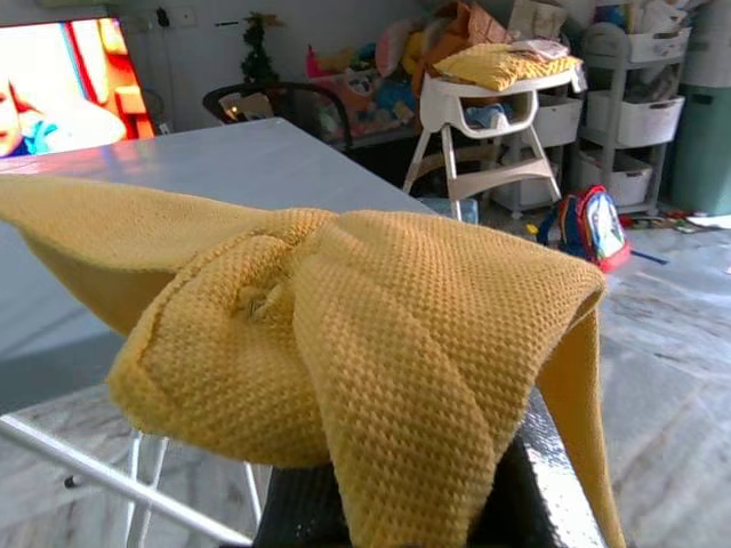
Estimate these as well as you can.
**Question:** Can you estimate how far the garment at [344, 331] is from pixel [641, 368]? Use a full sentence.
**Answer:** Pixel [641, 368] and the garment at [344, 331] sit about 1379 mm from each other.

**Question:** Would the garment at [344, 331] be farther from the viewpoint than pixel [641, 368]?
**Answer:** nope

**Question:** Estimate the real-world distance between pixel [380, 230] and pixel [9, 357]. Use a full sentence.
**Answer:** The real-world distance between pixel [380, 230] and pixel [9, 357] is approximately 294 mm.

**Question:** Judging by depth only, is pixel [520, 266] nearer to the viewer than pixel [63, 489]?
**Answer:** yep

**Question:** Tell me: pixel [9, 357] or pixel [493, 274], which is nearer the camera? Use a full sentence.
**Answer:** Pixel [9, 357] and pixel [493, 274] differ in depth, and the closer of them is pixel [493, 274].

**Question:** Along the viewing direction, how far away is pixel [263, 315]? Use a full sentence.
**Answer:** Along the camera's viewing axis, pixel [263, 315] is 67 mm out.

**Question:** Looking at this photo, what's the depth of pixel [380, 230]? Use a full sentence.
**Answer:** Relative to the camera, pixel [380, 230] sits at a depth of 73 mm.

